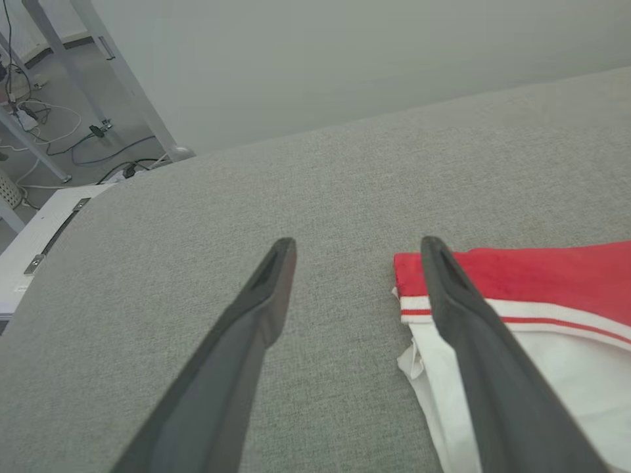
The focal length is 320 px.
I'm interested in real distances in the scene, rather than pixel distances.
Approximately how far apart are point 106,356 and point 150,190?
20.0 cm

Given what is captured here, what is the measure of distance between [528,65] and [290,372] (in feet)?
2.154

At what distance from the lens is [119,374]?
234mm

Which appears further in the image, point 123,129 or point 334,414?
point 123,129

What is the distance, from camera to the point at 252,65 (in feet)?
1.772

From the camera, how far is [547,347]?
0.161 meters

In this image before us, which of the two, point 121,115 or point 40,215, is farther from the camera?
point 121,115

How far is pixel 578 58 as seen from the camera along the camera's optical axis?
520mm

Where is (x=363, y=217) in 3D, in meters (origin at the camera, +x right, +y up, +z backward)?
(0.041, 0.016, -0.266)

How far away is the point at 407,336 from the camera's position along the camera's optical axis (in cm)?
19.9

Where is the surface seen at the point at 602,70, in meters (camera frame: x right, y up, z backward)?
(0.547, 0.318, -0.535)

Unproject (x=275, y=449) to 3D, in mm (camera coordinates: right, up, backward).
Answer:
(-22, -118, -182)

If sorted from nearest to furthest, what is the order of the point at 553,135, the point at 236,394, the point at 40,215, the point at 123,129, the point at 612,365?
1. the point at 236,394
2. the point at 612,365
3. the point at 553,135
4. the point at 40,215
5. the point at 123,129

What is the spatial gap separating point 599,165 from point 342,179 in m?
0.224

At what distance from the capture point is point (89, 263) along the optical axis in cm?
32.4

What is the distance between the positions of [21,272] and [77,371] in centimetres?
55.3

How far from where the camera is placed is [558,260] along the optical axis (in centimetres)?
19.5

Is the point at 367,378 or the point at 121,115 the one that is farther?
the point at 121,115

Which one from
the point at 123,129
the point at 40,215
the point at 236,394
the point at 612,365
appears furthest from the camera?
the point at 123,129

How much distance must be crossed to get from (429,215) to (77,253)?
34.7 cm

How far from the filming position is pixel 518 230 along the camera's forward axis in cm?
22.4

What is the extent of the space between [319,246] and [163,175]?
0.250 metres

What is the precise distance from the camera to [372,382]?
0.188 m
